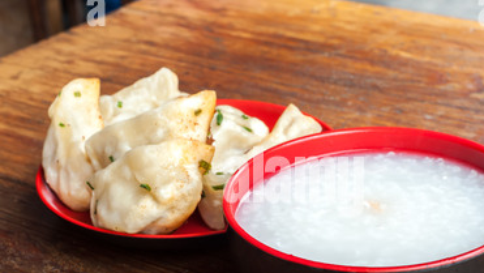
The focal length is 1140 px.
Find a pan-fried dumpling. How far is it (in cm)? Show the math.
Position in the image: (72, 141)
Endpoints: (65, 204), (78, 79)
Size in pixels = √((78 − 65)² + (204 − 79)²) = 126 px
Actual size ≈ 6.8 cm
Depth = focal length × actual size / size in pixels = 1140 × 6.8 / 126 = 61.5 cm
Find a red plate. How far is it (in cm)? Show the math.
Position in the image: (195, 220)
Endpoints: (77, 225), (315, 118)
Size in pixels = √((315 − 77)² + (225 − 118)²) = 261 px
Actual size ≈ 14.0 cm
Depth = focal length × actual size / size in pixels = 1140 × 14.0 / 261 = 61.1 cm
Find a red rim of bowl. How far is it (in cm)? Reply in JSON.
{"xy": [398, 268], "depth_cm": 45.9}
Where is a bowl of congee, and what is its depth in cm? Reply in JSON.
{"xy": [377, 231], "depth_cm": 50.0}
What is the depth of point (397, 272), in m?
0.458
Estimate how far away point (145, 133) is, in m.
0.596
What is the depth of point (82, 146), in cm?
61.1
